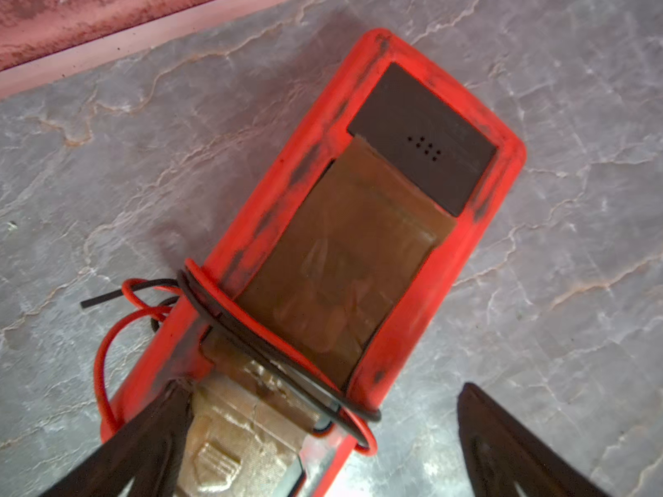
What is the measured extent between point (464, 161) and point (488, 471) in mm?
94

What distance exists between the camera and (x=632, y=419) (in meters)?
0.153

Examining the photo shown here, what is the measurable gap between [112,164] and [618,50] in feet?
0.872

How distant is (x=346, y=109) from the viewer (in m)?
0.101

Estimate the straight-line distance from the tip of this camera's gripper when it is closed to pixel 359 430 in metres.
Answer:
0.018

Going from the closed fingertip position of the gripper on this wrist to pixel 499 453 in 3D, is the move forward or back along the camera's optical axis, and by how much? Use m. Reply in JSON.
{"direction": "back", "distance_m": 0.018}

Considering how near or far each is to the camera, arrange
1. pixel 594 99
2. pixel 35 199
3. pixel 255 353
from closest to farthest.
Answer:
pixel 255 353 → pixel 35 199 → pixel 594 99

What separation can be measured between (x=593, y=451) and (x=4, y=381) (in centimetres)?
29.3

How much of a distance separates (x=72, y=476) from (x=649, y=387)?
24.1 cm

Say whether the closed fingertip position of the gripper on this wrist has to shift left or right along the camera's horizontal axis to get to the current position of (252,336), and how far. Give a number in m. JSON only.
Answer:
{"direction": "left", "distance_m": 0.022}

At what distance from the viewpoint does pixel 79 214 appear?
13.0 cm

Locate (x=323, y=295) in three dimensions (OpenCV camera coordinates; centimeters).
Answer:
(-0.3, 1.5, 9.8)

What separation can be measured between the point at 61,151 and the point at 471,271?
21.1 centimetres

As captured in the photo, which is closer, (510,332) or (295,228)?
(295,228)

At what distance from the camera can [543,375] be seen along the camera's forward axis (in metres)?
0.149

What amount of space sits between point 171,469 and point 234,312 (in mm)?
48

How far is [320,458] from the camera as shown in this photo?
0.099 metres

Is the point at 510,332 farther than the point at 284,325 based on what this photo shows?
Yes

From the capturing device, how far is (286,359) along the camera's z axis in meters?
0.092

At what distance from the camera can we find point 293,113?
138 mm

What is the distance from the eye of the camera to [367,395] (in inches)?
3.96

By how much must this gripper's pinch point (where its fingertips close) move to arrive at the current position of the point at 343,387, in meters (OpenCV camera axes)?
(0.008, -0.003, 0.004)

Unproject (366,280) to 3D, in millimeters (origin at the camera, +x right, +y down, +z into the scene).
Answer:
(12, 11, 101)

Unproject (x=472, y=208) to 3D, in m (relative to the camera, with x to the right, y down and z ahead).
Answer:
(0.053, -0.014, 0.107)

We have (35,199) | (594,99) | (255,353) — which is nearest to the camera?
(255,353)

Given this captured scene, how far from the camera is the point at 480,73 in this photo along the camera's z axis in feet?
0.479

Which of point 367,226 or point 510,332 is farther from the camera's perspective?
point 510,332
